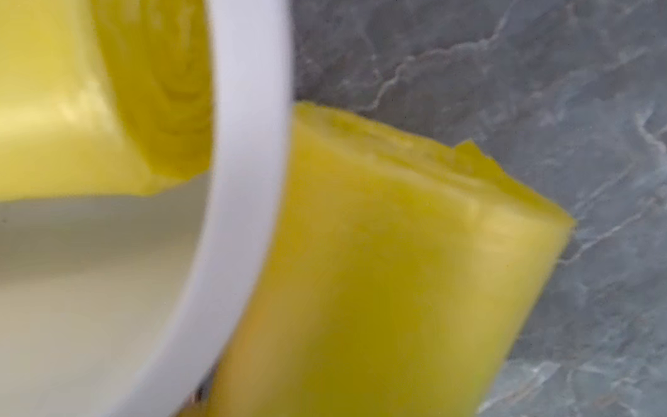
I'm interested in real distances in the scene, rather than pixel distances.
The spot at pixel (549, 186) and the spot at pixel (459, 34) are 4 centimeters apart.
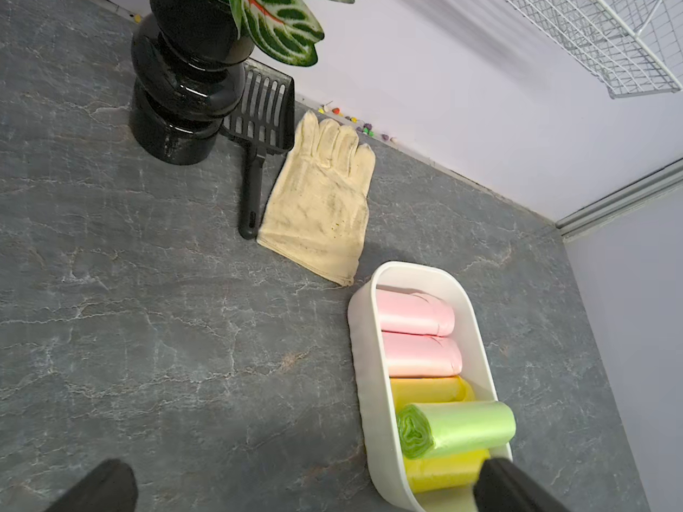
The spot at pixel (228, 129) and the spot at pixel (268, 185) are 8 centimeters apart.
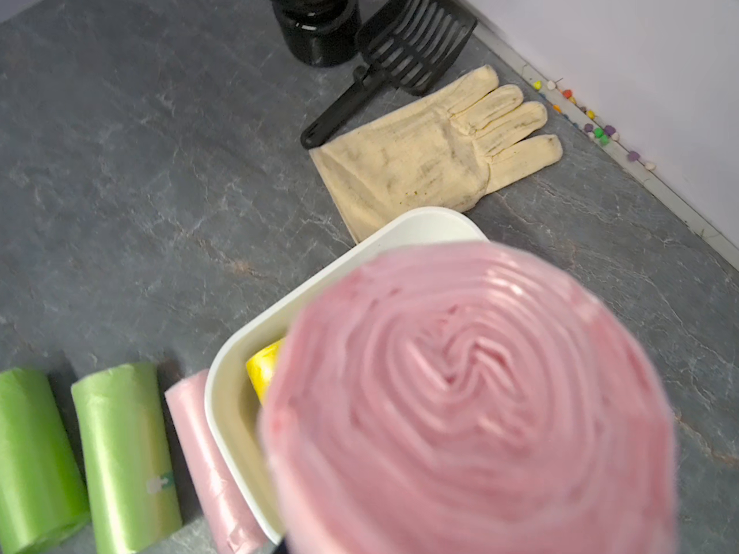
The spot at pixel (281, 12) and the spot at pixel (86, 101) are 24 centimeters apart.
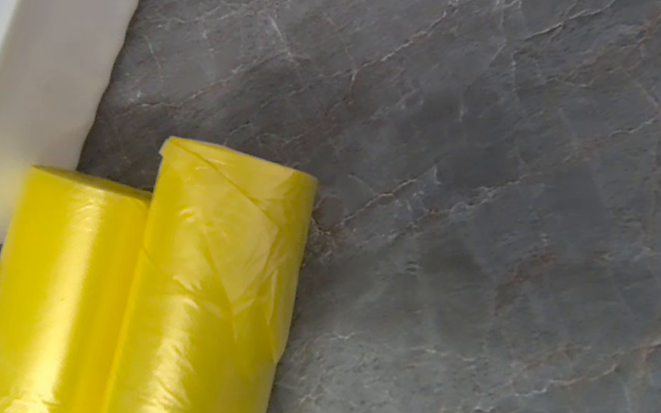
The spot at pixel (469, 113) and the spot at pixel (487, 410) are 9 centimeters apart.
